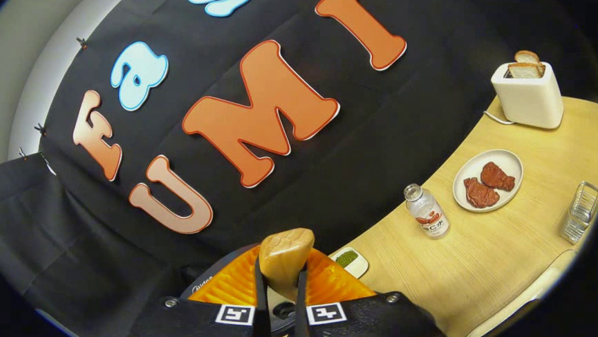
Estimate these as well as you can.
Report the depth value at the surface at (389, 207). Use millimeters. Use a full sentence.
The range from the camera to the surface at (389, 207) is 708 millimeters.
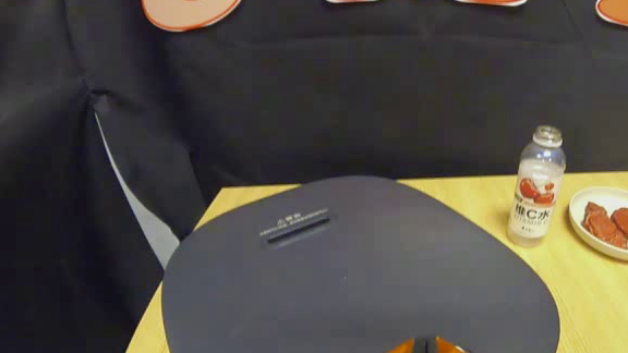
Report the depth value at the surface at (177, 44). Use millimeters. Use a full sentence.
The range from the camera to the surface at (177, 44) is 670 millimeters.
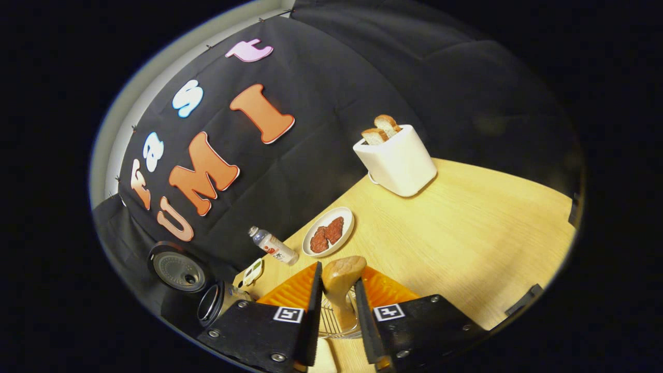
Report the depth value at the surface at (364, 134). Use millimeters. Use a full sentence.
The range from the camera to the surface at (364, 134) is 391 millimeters.
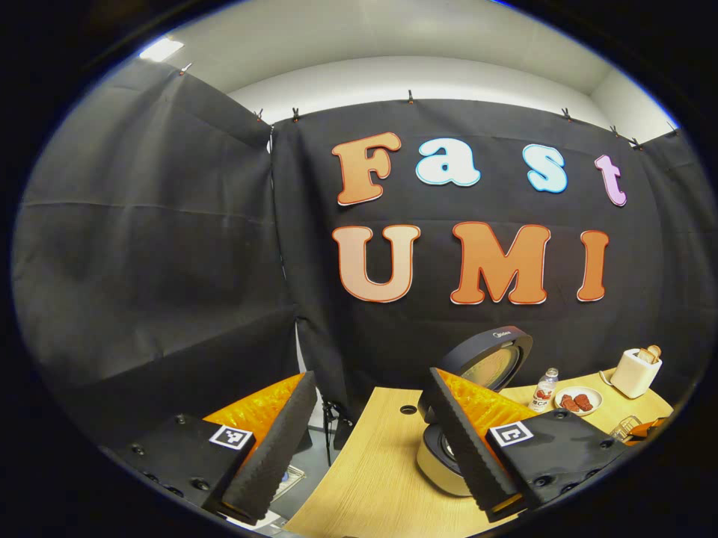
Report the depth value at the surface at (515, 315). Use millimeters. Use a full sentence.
The range from the camera to the surface at (515, 315) is 701 millimeters.
